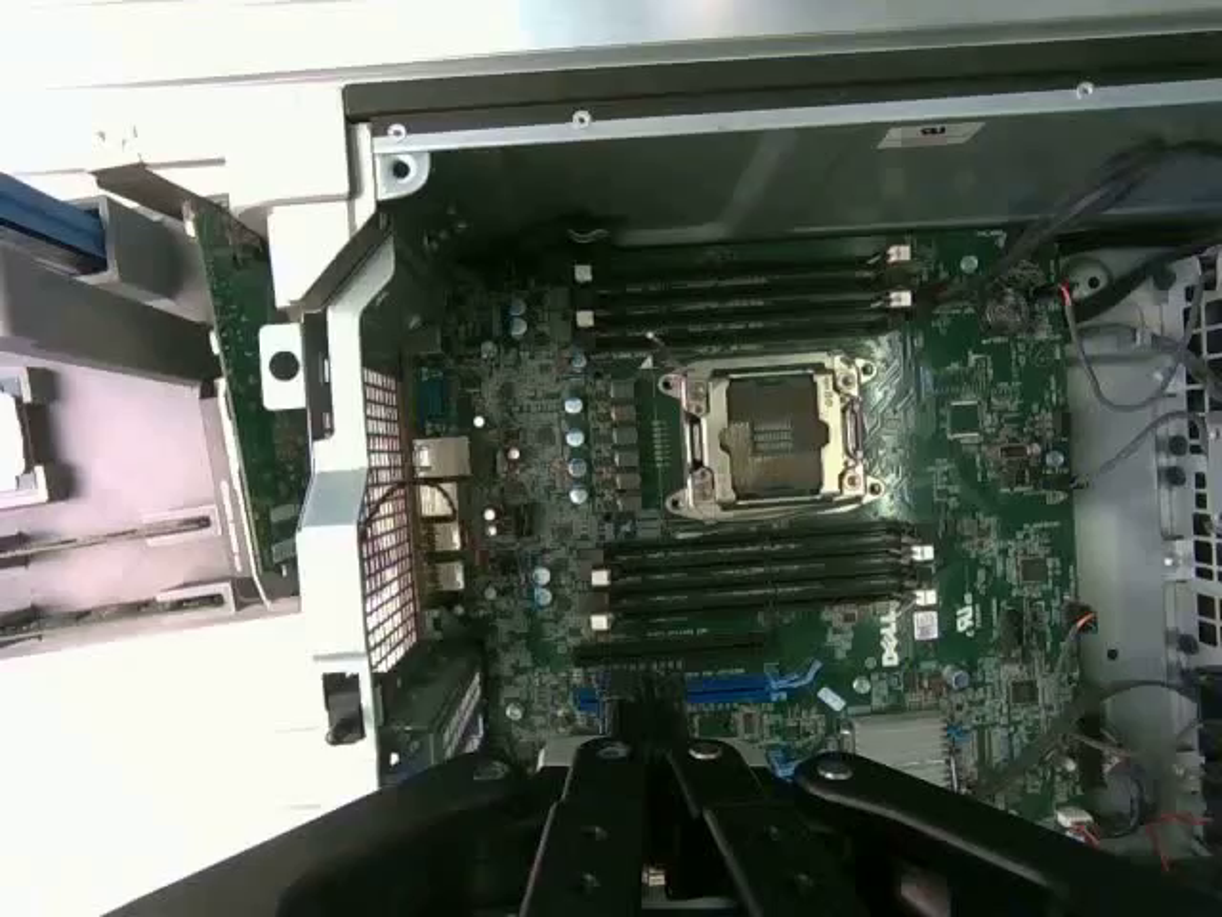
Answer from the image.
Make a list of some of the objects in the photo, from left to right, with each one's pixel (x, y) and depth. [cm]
- green circuit board: [273, 447]; 31.1 cm
- green circuit board: [577, 453]; 35.1 cm
- green motherboard: [919, 621]; 35.5 cm
- black cable: [1093, 698]; 35.0 cm
- black cable: [1093, 306]; 36.6 cm
- black cable: [1119, 176]; 26.6 cm
- black cable: [1140, 789]; 35.7 cm
- black cable: [1211, 381]; 34.2 cm

